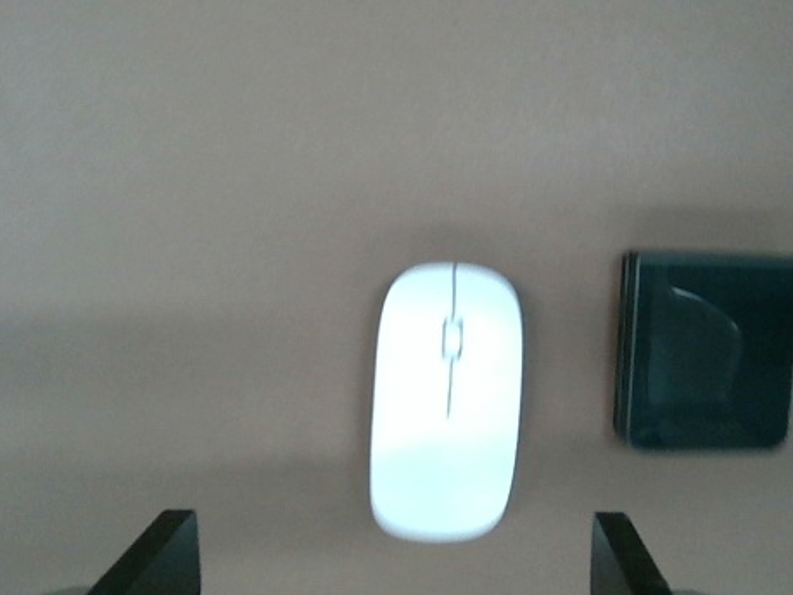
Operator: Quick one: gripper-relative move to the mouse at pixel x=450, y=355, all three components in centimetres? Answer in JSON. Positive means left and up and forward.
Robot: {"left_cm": -1.5, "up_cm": 3.2, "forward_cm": 9.6}
